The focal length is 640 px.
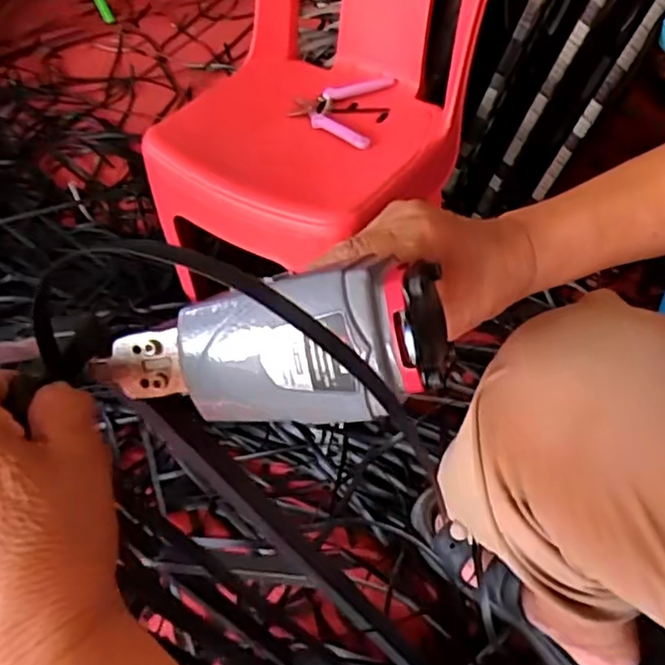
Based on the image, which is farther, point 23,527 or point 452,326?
point 452,326

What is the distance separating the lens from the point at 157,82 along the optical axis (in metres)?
1.53

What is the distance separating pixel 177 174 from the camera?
30.18 inches

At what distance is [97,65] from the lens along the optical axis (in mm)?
1596

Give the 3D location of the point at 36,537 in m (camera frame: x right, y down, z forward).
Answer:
(-0.095, 0.065, 0.233)

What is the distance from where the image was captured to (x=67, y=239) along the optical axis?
114.3cm

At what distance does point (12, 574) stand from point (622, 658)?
585 mm

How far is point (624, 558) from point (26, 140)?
1432mm

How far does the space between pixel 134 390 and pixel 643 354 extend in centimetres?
24.5

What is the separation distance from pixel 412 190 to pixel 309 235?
6.11 inches

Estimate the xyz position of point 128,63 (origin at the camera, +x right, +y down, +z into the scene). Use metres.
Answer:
(-0.501, -0.666, 1.583)

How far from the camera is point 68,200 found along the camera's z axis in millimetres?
1223

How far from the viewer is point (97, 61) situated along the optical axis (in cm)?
161.4

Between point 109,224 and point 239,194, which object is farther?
point 109,224

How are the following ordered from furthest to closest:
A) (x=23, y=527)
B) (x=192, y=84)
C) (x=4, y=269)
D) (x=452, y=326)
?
(x=192, y=84), (x=4, y=269), (x=452, y=326), (x=23, y=527)

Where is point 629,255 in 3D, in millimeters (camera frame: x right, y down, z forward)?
(178, -46, 364)

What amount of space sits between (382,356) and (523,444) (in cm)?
13.3

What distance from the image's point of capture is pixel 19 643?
0.22 meters

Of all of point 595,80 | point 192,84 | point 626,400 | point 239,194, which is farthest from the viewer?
point 192,84

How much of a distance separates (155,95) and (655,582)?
4.775 feet

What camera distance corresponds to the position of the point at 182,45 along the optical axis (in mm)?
1642

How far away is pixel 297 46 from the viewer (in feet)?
2.98

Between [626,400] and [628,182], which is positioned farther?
[628,182]
